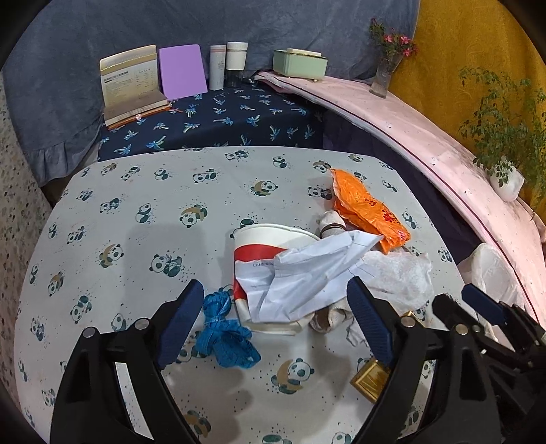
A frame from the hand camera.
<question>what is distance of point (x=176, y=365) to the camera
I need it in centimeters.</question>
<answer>13.2 cm.</answer>
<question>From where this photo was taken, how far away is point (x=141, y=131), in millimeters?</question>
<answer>421 mm.</answer>
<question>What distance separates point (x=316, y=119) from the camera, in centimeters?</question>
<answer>65.8 cm.</answer>
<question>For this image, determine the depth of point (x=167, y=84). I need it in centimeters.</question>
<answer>54.2 cm.</answer>
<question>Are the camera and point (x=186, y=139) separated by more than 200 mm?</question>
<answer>Yes.</answer>
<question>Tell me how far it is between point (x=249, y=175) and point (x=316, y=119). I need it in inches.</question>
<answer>19.5 in.</answer>
